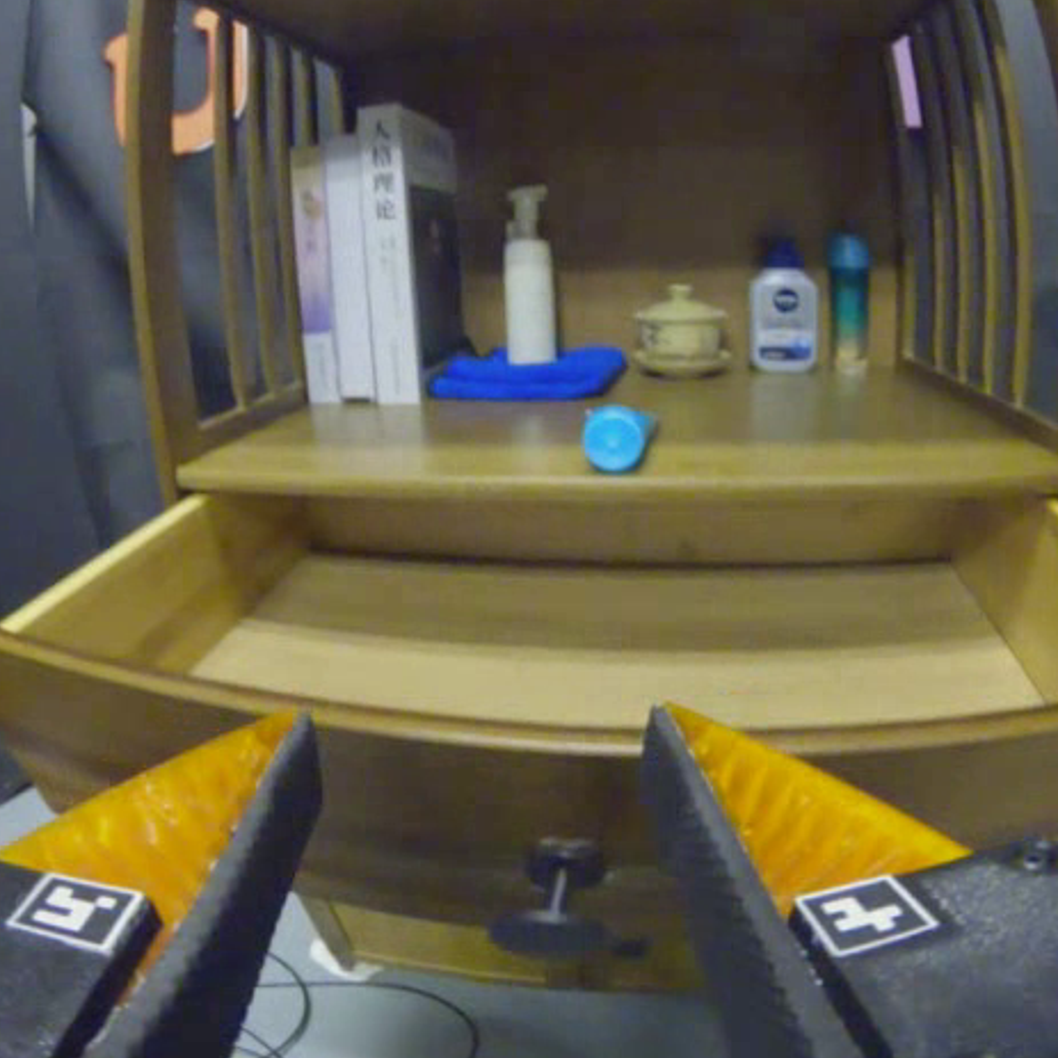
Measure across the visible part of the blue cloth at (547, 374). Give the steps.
Physical size ~ 15.6 cm
Opposite edges: (428, 383), (621, 369)
Size in the image = sqrt((621 - 428)**2 + (383 - 369)**2) = 194 px
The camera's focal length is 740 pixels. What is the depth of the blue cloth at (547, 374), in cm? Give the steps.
Distance = focal length * physical size / size in the image = 740 * 15.6 / 194 = 59.5 cm
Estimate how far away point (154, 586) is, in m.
0.363
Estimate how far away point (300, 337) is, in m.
0.592
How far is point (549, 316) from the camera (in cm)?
66.0
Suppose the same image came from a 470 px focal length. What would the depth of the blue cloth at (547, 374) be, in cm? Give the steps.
Distance = focal length * physical size / size in the image = 470 * 15.6 / 194 = 37.8 cm
